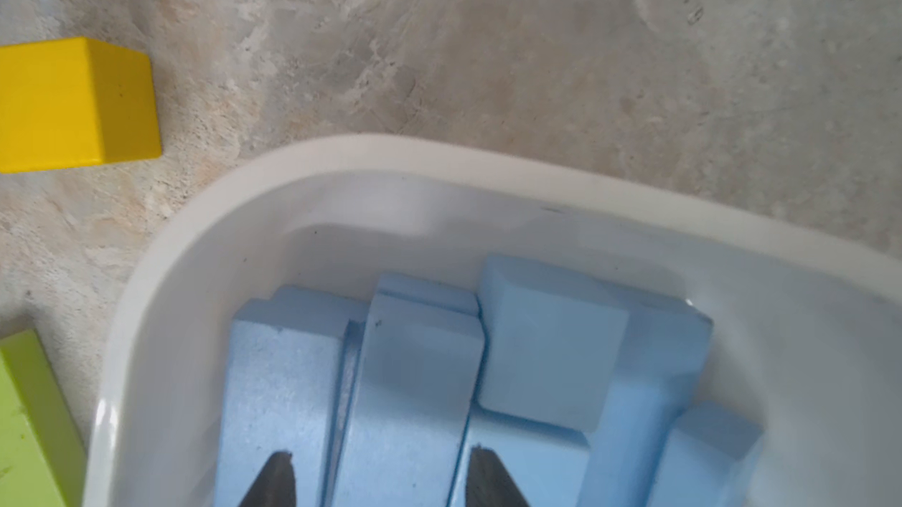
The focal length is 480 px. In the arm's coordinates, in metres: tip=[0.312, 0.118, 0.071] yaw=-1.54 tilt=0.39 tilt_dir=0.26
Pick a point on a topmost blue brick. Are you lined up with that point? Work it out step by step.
Topmost blue brick: pixel (404, 397)
Where the gripper would land: (394, 398)
Offset right in the image ≈ 0.003 m
Offset up in the image ≈ 0.001 m
Image right, in the arm's axes = (cos(yaw), sin(yaw)) = (cos(-1.54), sin(-1.54)) = (0.031, -1.000)
Image up, in the arm's axes = (-sin(yaw), cos(yaw)) = (1.000, 0.031)
Move = offset right × image right + offset up × image up = 0.003 × (0.031, -1.000) + 0.001 × (1.000, 0.031) = (0.001, -0.003) m
Goal = tip + move = (0.312, 0.118) + (0.001, -0.003) = (0.313, 0.115) m
Distance to move = √(0.001² + (-0.003)²) = 0.003 m
Lined up (within 0.02 m)? 0.003 < 0.02, so yes
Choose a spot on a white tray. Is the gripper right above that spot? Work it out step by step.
White tray: pixel (175, 261)
Where the gripper would land: (394, 398)
Offset right in the image ≈ -0.037 m
Offset up in the image ≈ 0.040 m
Image right, in the arm's axes = (cos(yaw), sin(yaw)) = (cos(-1.54), sin(-1.54)) = (0.031, -1.000)
Image up, in the arm's axes = (-sin(yaw), cos(yaw)) = (1.000, 0.031)
Move = offset right × image right + offset up × image up = -0.037 × (0.031, -1.000) + 0.040 × (1.000, 0.031) = (0.039, 0.038) m
Goal = tip + move = (0.312, 0.118) + (0.039, 0.038) = (0.351, 0.156) m
Distance to move = √(0.039² + 0.038²) = 0.054 m
Lined up (within 0.02 m)? 0.054 ≥ 0.02, so no
